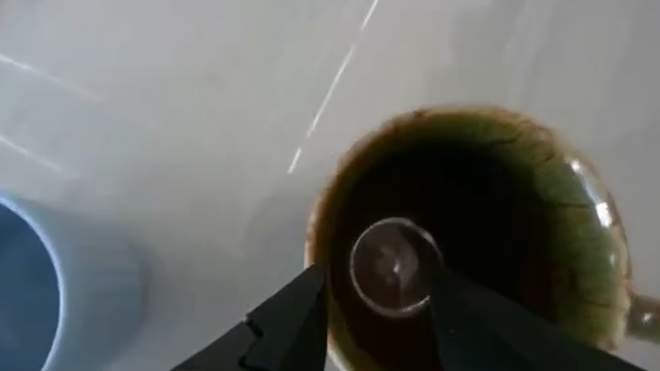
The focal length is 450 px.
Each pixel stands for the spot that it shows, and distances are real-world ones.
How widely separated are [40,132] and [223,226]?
0.13m

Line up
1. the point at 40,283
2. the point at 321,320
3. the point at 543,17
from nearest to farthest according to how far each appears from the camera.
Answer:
the point at 321,320 → the point at 40,283 → the point at 543,17

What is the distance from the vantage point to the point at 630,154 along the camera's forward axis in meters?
0.29

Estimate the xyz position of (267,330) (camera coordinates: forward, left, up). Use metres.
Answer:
(0.070, 0.010, -0.023)

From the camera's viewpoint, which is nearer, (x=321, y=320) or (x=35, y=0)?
(x=321, y=320)

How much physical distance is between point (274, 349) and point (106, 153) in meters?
0.25

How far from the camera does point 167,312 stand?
25.3 cm

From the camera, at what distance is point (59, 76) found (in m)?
0.28

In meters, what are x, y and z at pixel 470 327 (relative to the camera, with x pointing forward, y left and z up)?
(0.078, -0.025, -0.026)

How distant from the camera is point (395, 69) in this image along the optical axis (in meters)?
0.29

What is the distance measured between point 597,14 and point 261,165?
0.832 ft

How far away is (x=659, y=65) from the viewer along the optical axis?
302 mm

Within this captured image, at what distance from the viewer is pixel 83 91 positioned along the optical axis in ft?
0.93

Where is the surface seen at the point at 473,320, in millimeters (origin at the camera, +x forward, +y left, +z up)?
(77, -25, -24)

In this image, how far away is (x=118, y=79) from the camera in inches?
11.33

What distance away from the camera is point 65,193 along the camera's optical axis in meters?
0.27

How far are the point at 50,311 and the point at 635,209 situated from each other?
0.35 m

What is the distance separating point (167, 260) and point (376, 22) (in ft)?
0.66

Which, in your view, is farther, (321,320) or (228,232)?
(228,232)

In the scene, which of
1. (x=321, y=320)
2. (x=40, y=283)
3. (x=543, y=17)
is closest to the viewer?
(x=321, y=320)

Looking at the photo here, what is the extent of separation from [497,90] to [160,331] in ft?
0.84

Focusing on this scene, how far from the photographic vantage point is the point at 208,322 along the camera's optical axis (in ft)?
0.83
